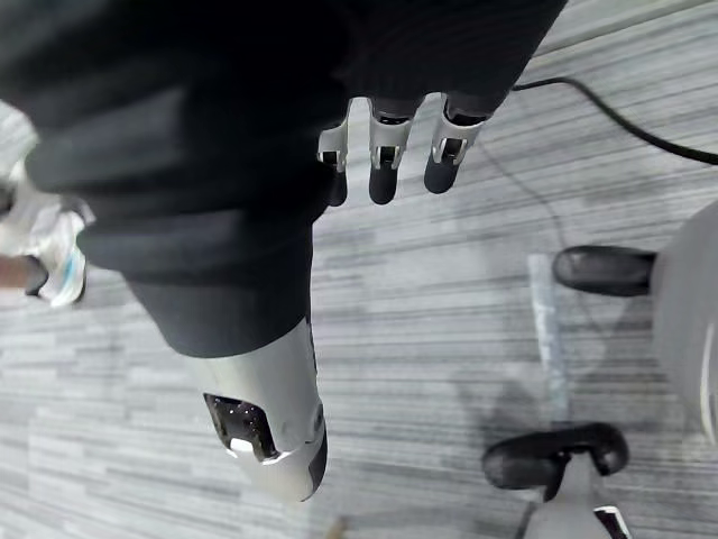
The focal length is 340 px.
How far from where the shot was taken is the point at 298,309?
66mm

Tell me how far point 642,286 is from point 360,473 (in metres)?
0.552

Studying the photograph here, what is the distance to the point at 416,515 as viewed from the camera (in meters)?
0.585

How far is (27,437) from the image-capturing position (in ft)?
3.593

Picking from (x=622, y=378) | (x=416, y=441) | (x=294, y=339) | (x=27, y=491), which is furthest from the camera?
(x=27, y=491)

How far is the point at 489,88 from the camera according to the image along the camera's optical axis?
69mm

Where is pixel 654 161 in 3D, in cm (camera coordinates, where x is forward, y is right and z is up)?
(51.0, 46.2, 18.4)

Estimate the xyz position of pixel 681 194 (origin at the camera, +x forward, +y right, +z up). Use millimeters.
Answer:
(492, 488, 129)

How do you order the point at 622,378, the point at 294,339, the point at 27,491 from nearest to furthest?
the point at 294,339 < the point at 622,378 < the point at 27,491

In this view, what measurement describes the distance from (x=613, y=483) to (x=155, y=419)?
3.132 ft

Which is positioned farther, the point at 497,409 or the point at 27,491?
the point at 27,491

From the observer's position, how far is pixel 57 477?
1005mm

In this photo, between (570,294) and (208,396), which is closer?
(208,396)

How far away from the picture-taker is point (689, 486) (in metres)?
0.448

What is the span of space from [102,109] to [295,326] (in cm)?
4.3

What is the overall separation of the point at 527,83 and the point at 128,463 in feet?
4.106

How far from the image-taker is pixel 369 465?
62.5 cm

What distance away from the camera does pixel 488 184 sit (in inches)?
23.58

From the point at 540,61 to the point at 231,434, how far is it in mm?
755

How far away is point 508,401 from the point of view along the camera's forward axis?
548mm

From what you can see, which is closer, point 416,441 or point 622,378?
point 622,378

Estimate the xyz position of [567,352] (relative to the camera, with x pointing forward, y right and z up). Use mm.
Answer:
(525, 336, -108)

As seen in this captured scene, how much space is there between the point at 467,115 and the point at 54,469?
145.0cm
